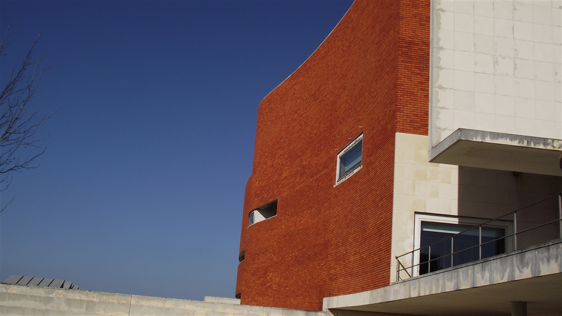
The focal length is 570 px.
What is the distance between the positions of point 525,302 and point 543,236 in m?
4.29

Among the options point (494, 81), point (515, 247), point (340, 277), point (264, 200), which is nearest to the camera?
point (515, 247)

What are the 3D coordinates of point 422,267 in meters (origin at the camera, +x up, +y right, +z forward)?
(-2.81, 3.65, 14.74)

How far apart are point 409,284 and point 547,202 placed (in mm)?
5323

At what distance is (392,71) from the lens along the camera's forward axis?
54.1ft

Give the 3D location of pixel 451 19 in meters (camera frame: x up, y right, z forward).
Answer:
(3.71, 4.58, 15.37)

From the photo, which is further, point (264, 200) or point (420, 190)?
point (264, 200)

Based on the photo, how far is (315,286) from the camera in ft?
65.7

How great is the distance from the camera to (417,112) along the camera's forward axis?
15953 mm

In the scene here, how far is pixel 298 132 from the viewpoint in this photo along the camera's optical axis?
81.3 feet

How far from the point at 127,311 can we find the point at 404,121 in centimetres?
906

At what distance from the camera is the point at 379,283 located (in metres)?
15.3

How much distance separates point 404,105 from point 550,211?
4.83m

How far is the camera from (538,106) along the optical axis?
14.8 meters

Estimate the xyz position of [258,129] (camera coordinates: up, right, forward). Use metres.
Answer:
(1.48, -1.18, 30.31)

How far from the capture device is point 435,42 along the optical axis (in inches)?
594

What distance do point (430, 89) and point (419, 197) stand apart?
9.41 ft

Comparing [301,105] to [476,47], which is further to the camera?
[301,105]

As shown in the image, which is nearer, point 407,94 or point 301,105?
point 407,94

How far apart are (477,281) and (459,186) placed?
569cm

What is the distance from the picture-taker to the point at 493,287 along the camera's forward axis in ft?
33.1

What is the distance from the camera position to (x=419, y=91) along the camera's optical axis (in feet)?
52.9

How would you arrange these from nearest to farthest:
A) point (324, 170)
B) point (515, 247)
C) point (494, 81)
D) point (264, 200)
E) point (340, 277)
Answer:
point (515, 247) < point (494, 81) < point (340, 277) < point (324, 170) < point (264, 200)
